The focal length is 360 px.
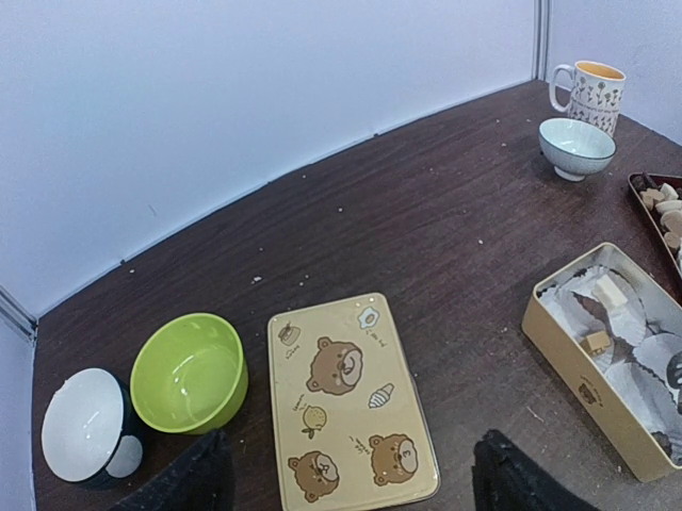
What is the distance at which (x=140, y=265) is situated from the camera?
0.458 m

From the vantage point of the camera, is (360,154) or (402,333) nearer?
(402,333)

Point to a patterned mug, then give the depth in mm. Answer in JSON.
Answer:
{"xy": [591, 91], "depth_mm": 417}

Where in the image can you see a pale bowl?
(575, 147)

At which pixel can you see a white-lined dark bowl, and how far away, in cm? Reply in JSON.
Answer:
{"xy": [85, 426], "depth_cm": 26.2}

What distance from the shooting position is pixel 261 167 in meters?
0.534

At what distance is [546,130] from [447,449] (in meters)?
0.425

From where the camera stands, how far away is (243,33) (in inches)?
15.69

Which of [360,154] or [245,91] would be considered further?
[360,154]

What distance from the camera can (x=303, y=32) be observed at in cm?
43.6

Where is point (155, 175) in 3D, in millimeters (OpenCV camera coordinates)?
(-278, -131, 449)

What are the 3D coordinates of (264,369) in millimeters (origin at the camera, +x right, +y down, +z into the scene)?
(-79, 96, 317)

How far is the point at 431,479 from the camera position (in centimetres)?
21.7

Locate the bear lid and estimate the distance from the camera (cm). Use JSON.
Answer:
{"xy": [346, 399], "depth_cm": 27.3}

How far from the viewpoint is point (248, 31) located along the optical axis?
400 mm

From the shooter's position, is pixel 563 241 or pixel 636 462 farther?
pixel 563 241

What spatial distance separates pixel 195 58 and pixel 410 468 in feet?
1.675

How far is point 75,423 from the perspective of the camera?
25.6 centimetres

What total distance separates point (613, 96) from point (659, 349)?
0.393 m

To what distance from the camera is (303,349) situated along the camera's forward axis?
31.2 cm

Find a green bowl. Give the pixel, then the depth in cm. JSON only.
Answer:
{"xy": [190, 373], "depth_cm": 30.9}

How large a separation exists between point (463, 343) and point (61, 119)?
537mm
